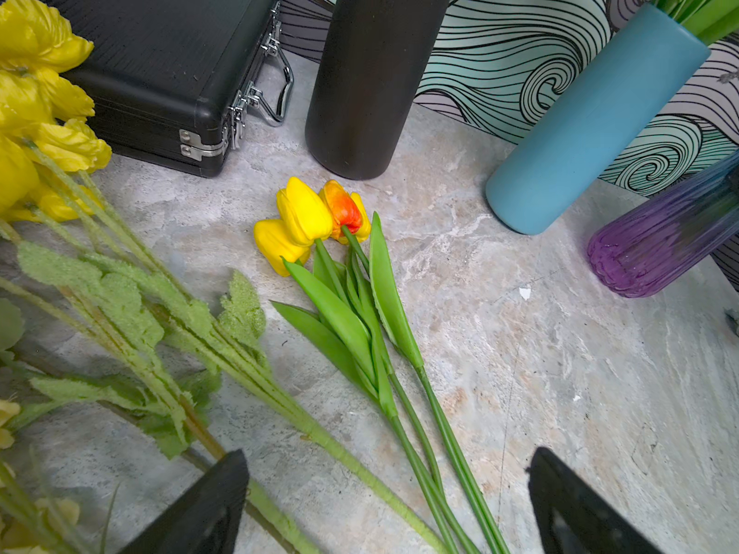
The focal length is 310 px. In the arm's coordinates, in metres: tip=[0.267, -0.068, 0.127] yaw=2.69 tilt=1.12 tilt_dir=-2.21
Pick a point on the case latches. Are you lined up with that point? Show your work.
Case latches: pixel (242, 105)
Going straight down, the gripper lands at: (315, 489)
Error right in the picture ≈ -0.111 m
Error up in the picture ≈ 0.279 m
Picture right, in the arm's axes = (cos(yaw), sin(yaw)) = (cos(2.69), sin(2.69)) = (-0.900, 0.436)
Picture up, in the arm's axes = (-sin(yaw), cos(yaw)) = (-0.436, -0.900)
Move = error right * picture right + error up * picture up = -0.111 * (-0.900, 0.436) + 0.279 * (-0.436, -0.900) = (-0.022, -0.299) m
Goal = tip + move = (0.267, -0.068) + (-0.022, -0.299) = (0.245, -0.367) m
Length of the move = sqrt((-0.022)^2 + (-0.299)^2) = 0.300 m
Lined up (within 0.02 m)? 0.300 >= 0.02, so no
